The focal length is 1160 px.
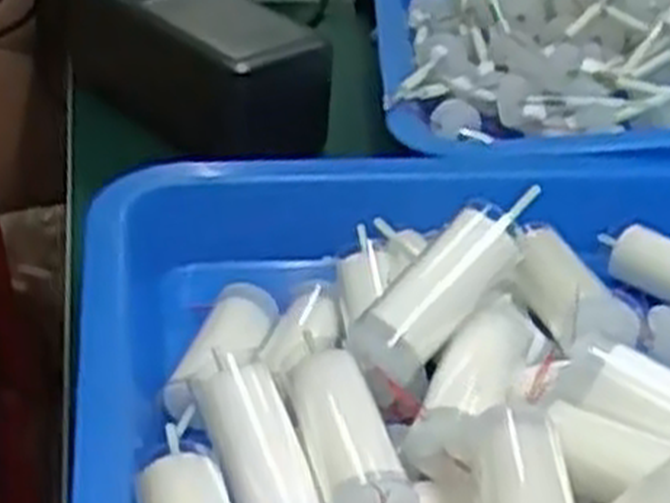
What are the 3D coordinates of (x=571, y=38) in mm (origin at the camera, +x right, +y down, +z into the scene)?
(102, -92, 509)

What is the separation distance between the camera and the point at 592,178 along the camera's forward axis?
42.7cm

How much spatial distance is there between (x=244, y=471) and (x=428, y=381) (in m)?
0.059

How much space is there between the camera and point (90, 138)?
0.462 metres

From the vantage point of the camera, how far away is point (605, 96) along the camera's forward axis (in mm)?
484

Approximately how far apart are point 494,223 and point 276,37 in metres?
0.181

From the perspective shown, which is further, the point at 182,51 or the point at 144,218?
the point at 182,51

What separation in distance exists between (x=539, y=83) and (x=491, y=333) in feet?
0.668

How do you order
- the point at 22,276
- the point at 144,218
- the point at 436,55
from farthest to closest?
the point at 22,276
the point at 436,55
the point at 144,218

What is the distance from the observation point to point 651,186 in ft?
1.417

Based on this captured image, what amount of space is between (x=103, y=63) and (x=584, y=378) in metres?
0.304

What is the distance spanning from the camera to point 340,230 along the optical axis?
0.408m

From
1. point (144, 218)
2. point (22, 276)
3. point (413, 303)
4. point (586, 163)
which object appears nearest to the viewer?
point (413, 303)

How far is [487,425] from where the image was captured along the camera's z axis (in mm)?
277

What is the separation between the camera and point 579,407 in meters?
0.295

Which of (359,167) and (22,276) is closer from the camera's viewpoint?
(359,167)

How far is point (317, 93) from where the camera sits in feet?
1.573

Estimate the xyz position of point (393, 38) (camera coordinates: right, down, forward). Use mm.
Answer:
(29, -108, 589)

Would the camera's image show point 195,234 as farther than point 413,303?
Yes

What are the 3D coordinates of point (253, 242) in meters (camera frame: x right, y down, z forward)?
(-0.029, -0.003, 0.406)

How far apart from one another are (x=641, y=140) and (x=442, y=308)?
0.542 ft

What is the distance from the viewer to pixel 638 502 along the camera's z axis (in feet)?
0.828

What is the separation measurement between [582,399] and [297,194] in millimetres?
147
